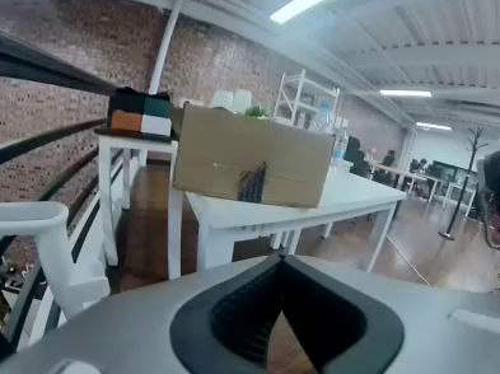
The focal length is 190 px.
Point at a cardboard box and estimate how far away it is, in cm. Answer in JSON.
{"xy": [222, 146], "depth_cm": 27.3}
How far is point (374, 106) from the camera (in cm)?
496.1
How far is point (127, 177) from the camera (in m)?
1.435
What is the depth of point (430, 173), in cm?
425.6
